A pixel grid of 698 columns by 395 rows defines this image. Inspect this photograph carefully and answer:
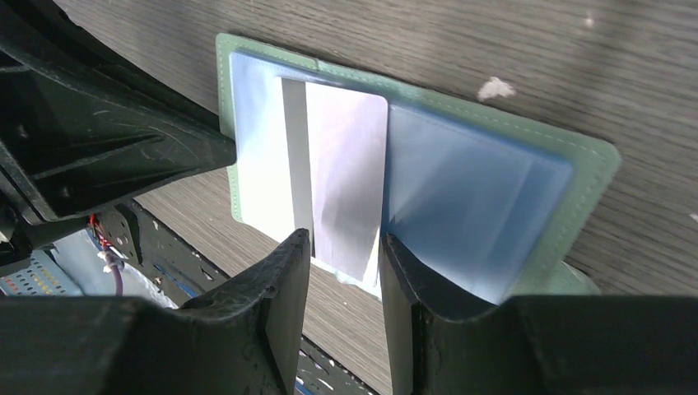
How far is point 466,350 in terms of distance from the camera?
48 mm

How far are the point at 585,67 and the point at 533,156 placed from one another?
0.026m

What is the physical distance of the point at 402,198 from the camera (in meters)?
0.137

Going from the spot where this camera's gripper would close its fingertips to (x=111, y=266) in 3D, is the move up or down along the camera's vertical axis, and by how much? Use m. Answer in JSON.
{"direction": "down", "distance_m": 0.065}

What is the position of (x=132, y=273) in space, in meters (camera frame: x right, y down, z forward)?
(-0.254, 0.087, 0.411)

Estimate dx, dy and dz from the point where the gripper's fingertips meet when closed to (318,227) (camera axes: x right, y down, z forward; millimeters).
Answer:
(-13, -3, 21)

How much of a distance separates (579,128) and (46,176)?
0.188 m

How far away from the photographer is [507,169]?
0.362 feet

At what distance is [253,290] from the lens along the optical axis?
0.084 m

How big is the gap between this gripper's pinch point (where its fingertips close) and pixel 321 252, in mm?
30

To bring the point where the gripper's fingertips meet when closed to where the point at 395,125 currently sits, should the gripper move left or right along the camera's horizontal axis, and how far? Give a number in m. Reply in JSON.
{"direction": "right", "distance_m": 0.019}

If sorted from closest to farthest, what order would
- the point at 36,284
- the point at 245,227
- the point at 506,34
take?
the point at 506,34 → the point at 245,227 → the point at 36,284

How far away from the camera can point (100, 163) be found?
0.491ft

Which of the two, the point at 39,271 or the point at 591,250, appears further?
the point at 39,271

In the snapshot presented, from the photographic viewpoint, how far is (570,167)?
0.333 ft

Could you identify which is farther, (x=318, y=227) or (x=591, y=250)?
(x=318, y=227)

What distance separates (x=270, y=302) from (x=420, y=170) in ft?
0.244

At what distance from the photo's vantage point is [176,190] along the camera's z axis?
26.2 cm

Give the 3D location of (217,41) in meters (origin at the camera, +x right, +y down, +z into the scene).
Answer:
(-0.062, -0.073, 0.165)

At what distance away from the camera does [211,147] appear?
0.169m

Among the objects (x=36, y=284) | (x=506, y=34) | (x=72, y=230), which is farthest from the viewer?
(x=36, y=284)

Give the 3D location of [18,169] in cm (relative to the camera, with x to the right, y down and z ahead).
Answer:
(-12.0, -1.0, 12.7)

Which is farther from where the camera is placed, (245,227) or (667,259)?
(245,227)

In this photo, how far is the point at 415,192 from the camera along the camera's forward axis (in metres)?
0.133

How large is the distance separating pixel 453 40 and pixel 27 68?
13.8cm

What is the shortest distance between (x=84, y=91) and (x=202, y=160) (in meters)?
0.055

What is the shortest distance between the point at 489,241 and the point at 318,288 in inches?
4.51
